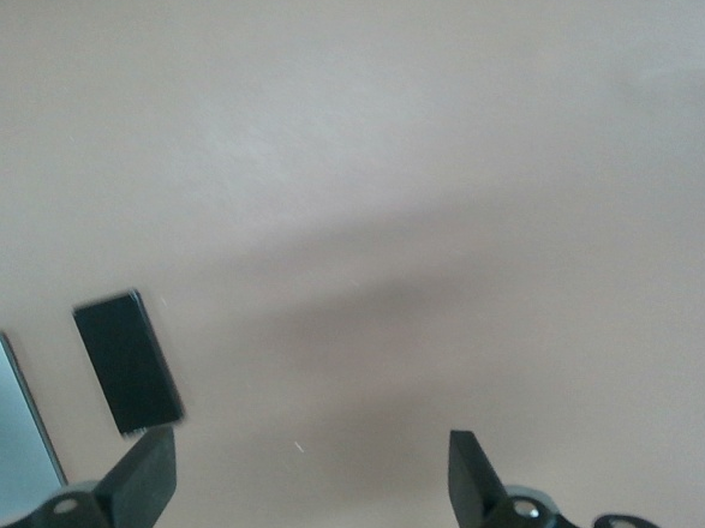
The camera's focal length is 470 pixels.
What is the distance between the camera and pixel (639, 498)? Use mm. No need to be exact. Return JSON.
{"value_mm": 578}

Please compute the straight-line distance between pixel (386, 276) and pixel (448, 287). Use mm. No need to be exact. Return JSON.
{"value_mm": 72}

does pixel (599, 225) exceed 680 mm in distance from the camera
Return JSON.
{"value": false}

Tell me how far into the scene pixel (386, 276) sits, measured from the camera. Use mm. No need to be exact. Return JSON.
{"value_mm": 513}

Camera distance of pixel (502, 307)? Use mm. No need to be exact. Return JSON.
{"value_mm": 527}

Report the depth value at pixel (628, 325). Use mm. No need to be exact. Return JSON.
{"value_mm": 540}

Looking at this photo, what's the depth of pixel (448, 287)? Use mm. No need to be exact. Return JSON.
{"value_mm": 520}

Can you tell how far pixel (167, 323) is from the camera? Use mm. No need to be exact. Return JSON.
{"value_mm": 505}

